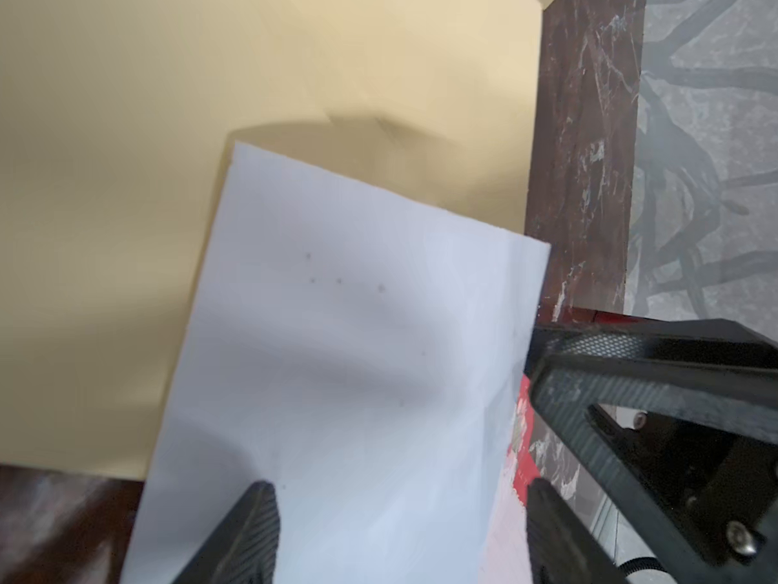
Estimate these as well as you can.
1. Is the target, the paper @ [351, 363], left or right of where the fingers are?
It's left for the paper @ [351, 363].
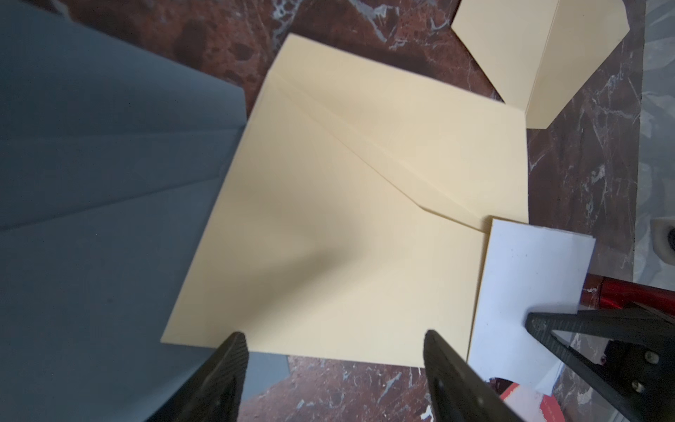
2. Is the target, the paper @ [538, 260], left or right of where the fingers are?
It's right for the paper @ [538, 260].
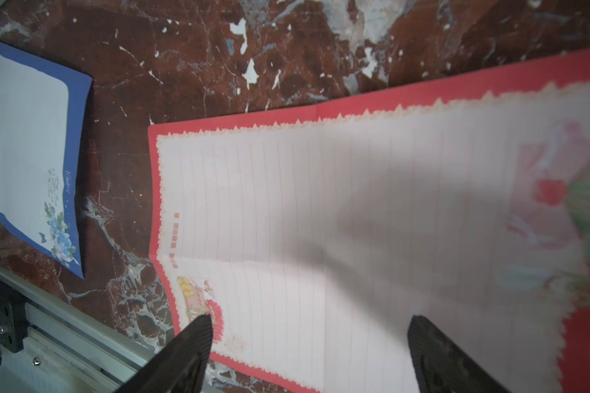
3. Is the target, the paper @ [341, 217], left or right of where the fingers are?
It's right for the paper @ [341, 217].
